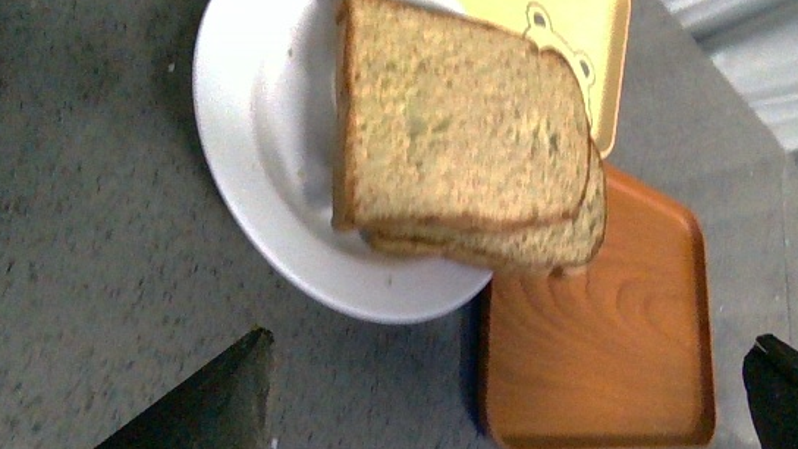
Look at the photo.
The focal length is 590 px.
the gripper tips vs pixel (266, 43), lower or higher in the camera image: lower
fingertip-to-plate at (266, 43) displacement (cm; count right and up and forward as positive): [-9.4, 0.9, 19.3]
